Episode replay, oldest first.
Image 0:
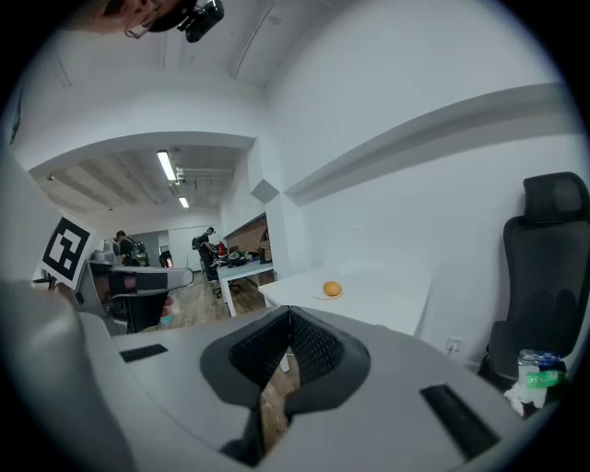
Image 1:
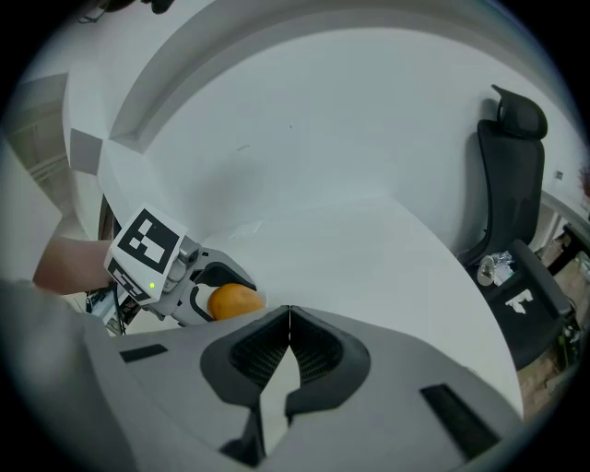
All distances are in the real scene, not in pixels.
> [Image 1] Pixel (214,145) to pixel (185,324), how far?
That's roughly 1.7 feet.
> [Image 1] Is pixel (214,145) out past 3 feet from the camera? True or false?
False
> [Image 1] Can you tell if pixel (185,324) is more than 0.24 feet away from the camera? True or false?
True
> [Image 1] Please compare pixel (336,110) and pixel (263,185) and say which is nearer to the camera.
It's pixel (336,110).
